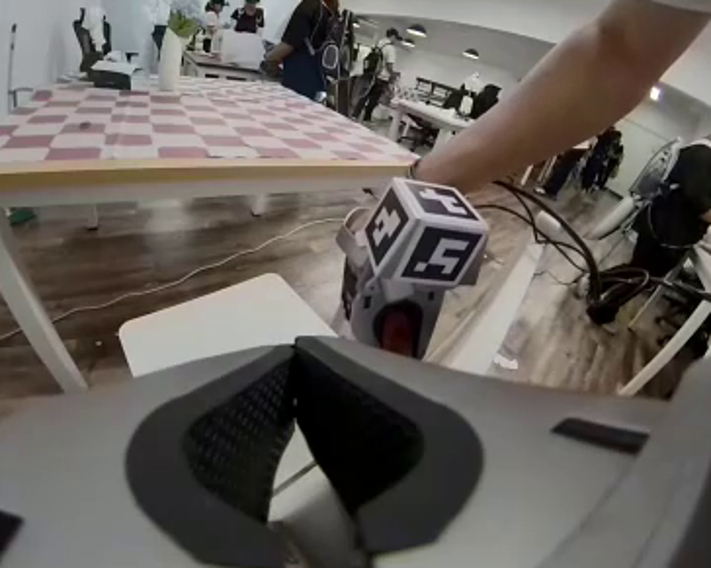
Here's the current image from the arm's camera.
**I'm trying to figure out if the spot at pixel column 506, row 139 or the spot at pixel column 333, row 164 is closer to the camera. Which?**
the spot at pixel column 506, row 139

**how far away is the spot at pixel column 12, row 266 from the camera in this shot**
12.1 inches

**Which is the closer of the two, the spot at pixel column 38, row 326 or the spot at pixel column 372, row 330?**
the spot at pixel column 372, row 330

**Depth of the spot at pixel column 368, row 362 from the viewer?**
3.8 inches

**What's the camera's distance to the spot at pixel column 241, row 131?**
20.3 inches

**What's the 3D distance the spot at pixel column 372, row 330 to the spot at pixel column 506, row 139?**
8.7 inches

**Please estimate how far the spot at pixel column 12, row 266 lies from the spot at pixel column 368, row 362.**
24.1 inches

